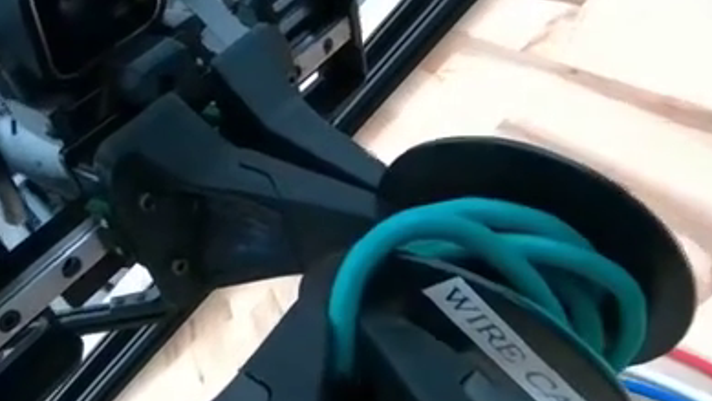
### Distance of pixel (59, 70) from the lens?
Around 152 mm

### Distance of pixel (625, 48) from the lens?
Around 385 mm

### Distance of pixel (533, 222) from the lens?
Around 113 mm

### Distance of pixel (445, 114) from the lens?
Around 465 mm

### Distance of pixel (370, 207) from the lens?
Around 139 mm

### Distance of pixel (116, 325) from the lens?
Around 520 mm

